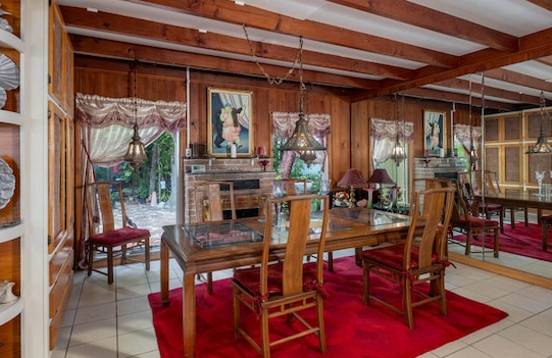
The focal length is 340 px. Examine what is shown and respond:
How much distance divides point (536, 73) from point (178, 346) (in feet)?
16.9

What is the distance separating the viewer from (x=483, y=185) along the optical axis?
14.7 ft

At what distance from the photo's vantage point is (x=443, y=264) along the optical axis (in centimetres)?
271

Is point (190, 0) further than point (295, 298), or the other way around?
point (190, 0)

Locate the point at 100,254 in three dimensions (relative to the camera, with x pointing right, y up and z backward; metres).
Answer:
(-2.31, -1.00, -4.46)

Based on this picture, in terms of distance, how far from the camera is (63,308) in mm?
2725

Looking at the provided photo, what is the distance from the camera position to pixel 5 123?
1.94 metres

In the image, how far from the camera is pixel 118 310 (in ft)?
9.78

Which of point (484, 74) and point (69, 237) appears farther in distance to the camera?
point (484, 74)

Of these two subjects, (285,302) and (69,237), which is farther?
(69,237)

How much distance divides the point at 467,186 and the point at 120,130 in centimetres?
487

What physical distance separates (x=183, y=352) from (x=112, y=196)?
119 inches

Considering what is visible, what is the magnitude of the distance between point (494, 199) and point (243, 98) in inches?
150

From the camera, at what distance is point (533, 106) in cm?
426

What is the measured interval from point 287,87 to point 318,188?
5.91 feet

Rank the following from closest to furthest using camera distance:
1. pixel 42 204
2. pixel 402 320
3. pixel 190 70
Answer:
1. pixel 42 204
2. pixel 402 320
3. pixel 190 70

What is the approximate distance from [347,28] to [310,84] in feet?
7.04

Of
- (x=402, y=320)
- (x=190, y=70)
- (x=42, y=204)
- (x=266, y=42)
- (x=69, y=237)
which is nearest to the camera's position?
(x=42, y=204)

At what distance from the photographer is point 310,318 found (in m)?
2.71

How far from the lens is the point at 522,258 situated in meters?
4.09

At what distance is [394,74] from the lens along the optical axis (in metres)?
4.85

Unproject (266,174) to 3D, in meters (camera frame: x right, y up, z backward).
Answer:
(-0.14, 0.06, -5.07)

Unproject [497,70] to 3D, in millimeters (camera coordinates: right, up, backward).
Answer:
(2846, 1388, -4286)
